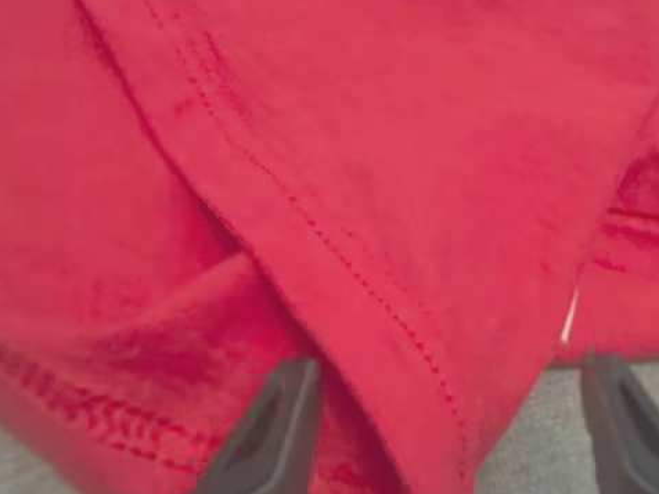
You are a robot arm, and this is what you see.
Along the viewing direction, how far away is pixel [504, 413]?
107 millimetres.

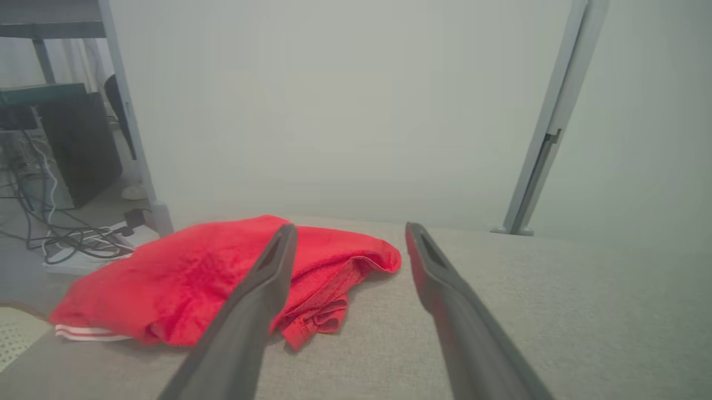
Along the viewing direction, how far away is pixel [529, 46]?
555 millimetres.

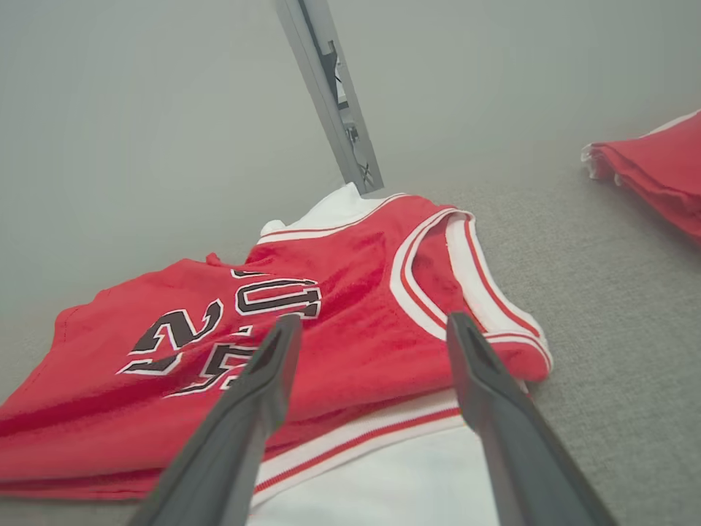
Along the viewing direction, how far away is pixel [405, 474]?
141 millimetres.

